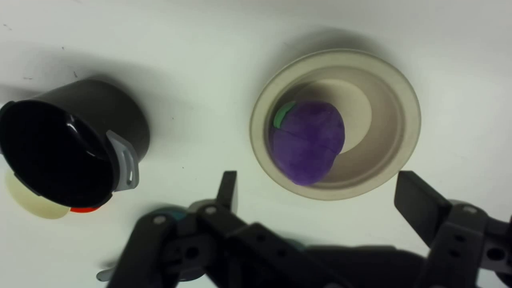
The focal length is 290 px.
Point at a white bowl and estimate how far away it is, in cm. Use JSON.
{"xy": [344, 77], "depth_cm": 28.0}
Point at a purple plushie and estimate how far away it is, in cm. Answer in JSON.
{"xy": [308, 129], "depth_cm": 25.2}
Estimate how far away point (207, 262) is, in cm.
11.6
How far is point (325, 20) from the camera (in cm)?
26.9
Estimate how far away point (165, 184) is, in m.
0.381
